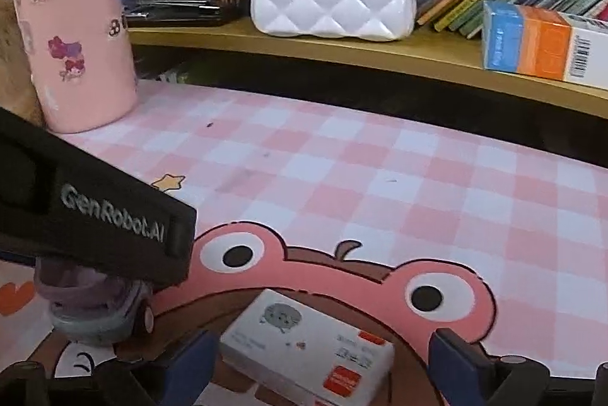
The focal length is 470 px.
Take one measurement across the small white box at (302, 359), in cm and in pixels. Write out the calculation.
Physical span: about 3.3 cm
Opposite edges: (286, 398), (323, 313)
Span in the image = sqrt((323 - 286)^2 + (398 - 313)^2) = 93 px
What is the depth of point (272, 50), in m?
0.35
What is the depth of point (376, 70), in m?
0.36
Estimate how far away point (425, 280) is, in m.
0.20
